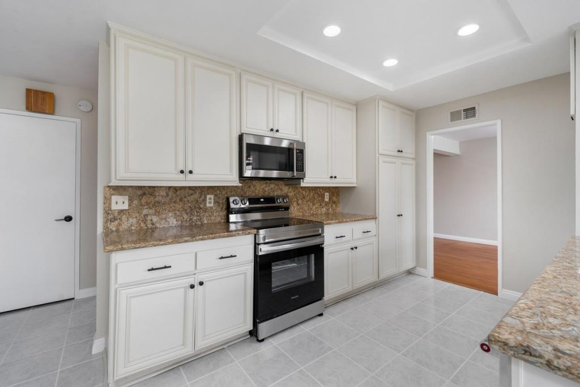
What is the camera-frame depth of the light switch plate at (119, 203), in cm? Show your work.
Edges: (111, 202), (128, 202)
True span across the line of sight ≈ 14.6 cm
Span in the image = 128 − 111 = 17 px
Focal length ≈ 270 px
Distance from the camera = focal length × true span ÷ span in the image = 270 × 14.6 ÷ 17 = 231.9 cm
